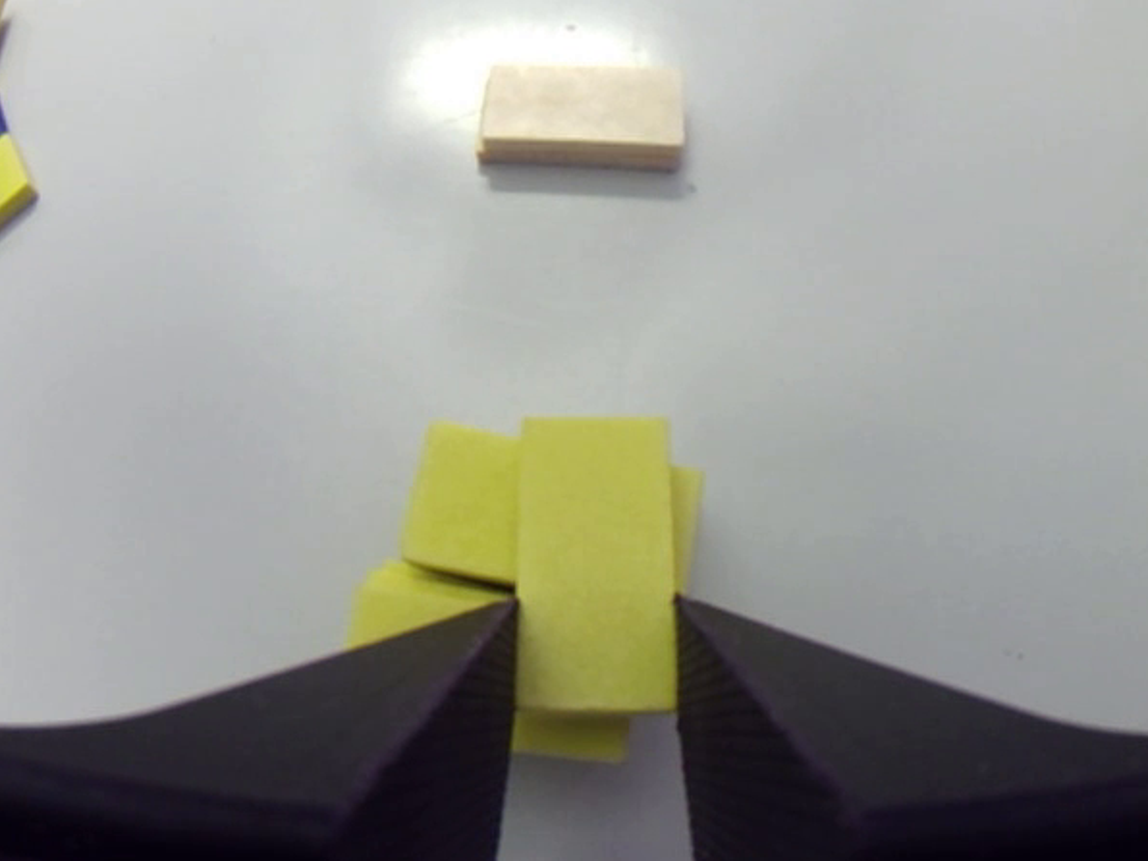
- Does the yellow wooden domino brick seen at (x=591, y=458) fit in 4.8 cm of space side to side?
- yes
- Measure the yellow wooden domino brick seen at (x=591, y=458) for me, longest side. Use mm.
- about 47 mm
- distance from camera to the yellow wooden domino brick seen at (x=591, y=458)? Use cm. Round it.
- about 14 cm
